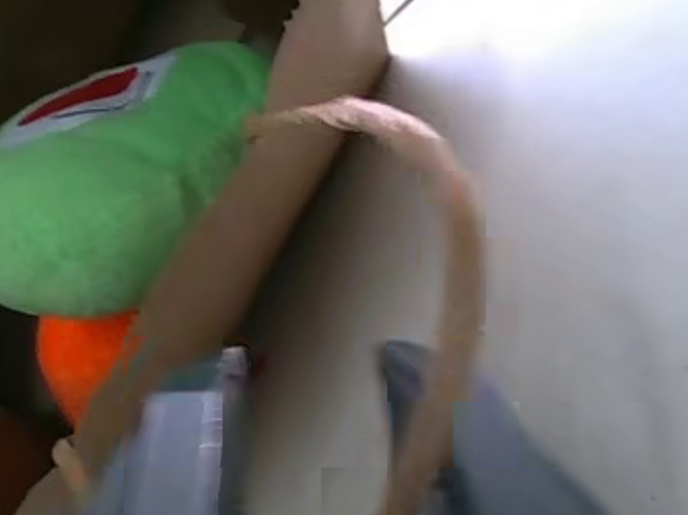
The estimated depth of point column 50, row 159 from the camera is 19.4 cm.
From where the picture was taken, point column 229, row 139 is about 19.4 cm away.
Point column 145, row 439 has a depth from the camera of 7.3 cm.
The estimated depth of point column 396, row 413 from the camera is 7.9 cm.
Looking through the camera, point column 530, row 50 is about 20.5 cm away.
